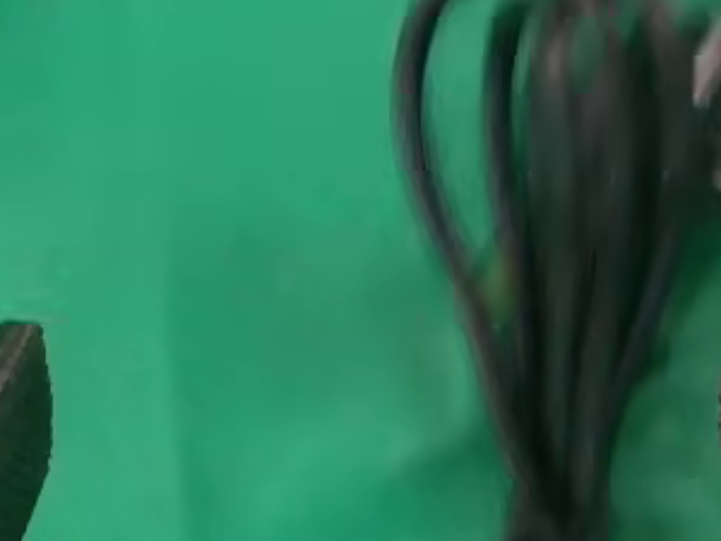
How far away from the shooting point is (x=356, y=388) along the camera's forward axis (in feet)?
0.722

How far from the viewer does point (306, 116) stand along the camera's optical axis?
0.724 ft

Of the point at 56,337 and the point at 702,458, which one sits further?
the point at 56,337

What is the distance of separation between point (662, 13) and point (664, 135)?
2.1cm

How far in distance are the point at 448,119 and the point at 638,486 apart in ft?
0.260

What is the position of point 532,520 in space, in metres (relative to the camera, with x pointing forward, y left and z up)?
(0.191, -0.031, -0.046)

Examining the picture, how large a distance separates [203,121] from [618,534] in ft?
0.403

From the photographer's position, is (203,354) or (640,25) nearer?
(640,25)

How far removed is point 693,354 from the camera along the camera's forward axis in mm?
190

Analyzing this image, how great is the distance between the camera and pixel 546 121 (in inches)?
7.43

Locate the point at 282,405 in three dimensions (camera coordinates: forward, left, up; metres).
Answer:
(0.228, 0.017, -0.030)

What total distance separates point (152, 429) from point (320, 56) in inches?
3.74

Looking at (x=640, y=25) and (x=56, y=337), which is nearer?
(x=640, y=25)

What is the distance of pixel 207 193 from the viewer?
23.3 cm

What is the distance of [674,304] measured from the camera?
0.192 meters

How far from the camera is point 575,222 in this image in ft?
0.614

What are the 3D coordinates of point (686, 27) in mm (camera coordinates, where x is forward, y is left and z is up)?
(184, -56, 42)

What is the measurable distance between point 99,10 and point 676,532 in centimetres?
16.8

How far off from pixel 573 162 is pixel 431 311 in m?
0.044

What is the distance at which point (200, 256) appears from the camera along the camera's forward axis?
0.235m

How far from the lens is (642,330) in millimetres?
187
